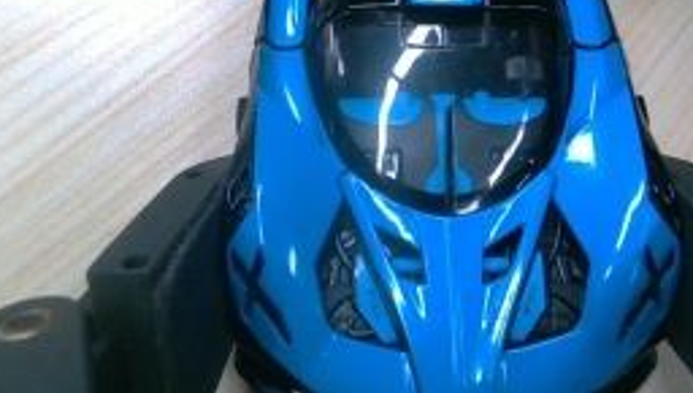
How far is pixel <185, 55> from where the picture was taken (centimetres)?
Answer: 13.2 cm
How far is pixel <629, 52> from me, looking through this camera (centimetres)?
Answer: 12.6 cm
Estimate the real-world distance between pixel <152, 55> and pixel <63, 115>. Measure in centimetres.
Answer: 2.3 cm
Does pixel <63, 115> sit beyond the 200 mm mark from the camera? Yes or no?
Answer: No
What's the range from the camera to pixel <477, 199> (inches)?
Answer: 3.1 in
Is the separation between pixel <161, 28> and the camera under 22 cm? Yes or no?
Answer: Yes
